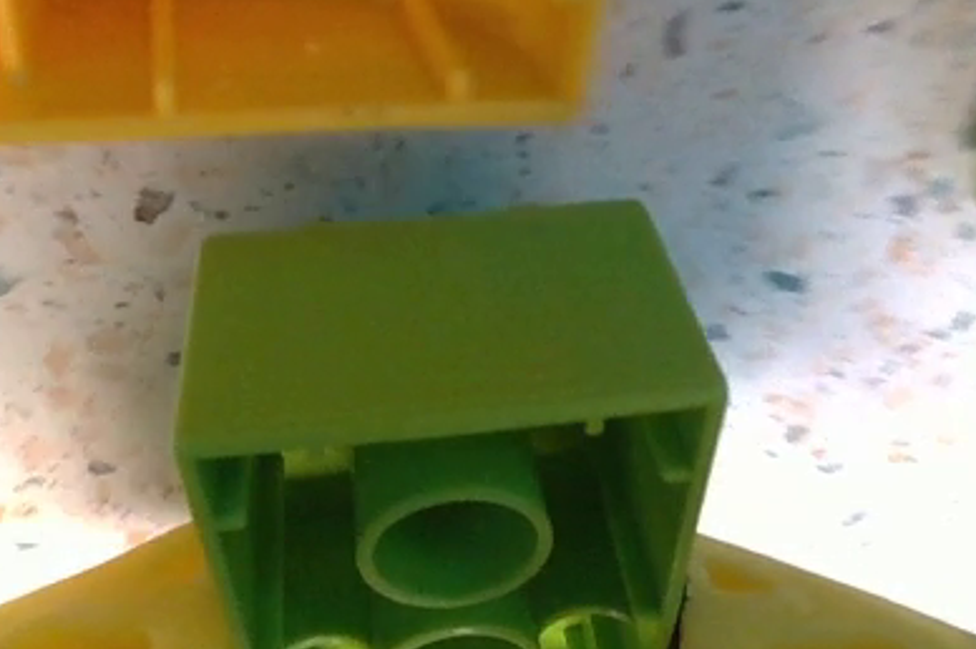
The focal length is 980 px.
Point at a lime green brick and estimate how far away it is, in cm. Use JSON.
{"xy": [449, 421], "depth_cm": 5.8}
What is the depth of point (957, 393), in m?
0.12
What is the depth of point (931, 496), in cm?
13.3
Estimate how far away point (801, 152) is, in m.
0.09
